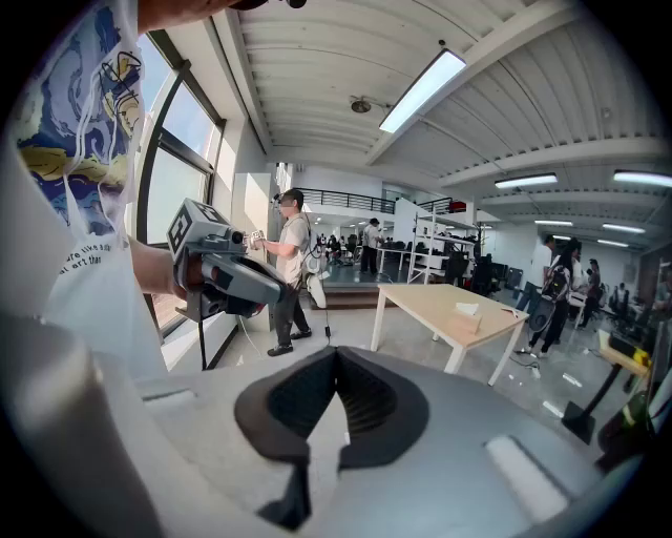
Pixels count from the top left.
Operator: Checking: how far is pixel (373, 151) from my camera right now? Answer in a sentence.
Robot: It's about 7.8ft away.
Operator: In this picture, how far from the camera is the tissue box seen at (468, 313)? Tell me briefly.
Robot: Depth: 2.3ft.
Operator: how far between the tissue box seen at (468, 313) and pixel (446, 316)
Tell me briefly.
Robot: Looks like 0.6ft.
